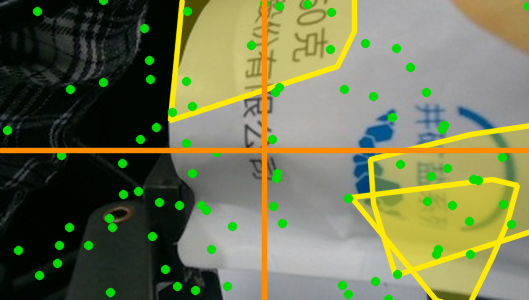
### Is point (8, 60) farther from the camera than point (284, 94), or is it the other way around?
Point (8, 60), I'd say.

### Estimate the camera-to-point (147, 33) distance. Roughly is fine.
Roughly 12 in.

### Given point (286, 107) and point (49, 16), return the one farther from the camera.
Point (49, 16) is the more distant one.

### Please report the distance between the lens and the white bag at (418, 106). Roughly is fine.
About 2 in.

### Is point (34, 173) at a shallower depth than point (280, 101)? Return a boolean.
false

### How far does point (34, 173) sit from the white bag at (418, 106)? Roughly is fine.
They're about 14 in apart.

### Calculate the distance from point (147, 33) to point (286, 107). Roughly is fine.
Approximately 11 in.

